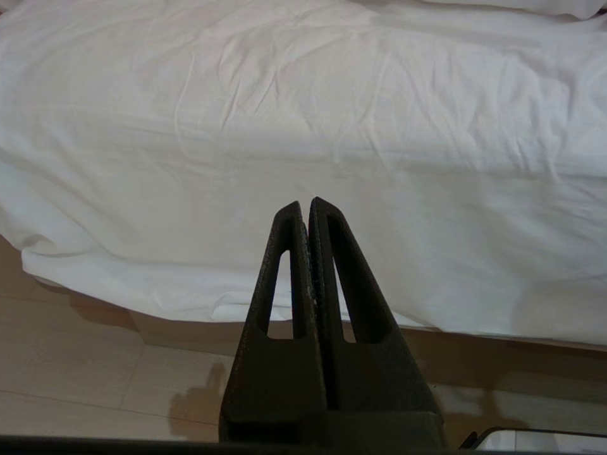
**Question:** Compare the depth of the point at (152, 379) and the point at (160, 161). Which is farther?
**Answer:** point at (152, 379)

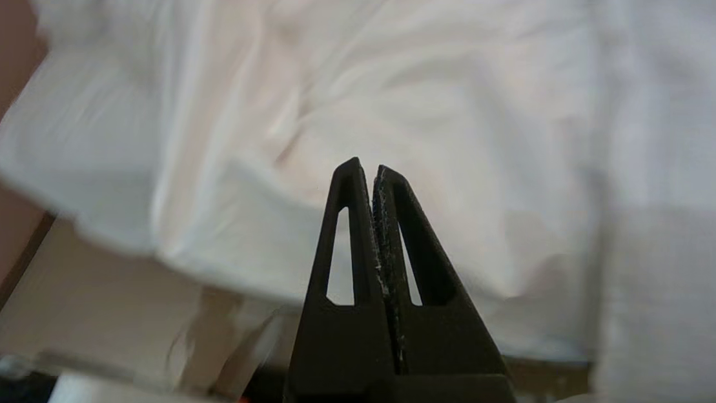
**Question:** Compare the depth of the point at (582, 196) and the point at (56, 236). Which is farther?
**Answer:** point at (56, 236)

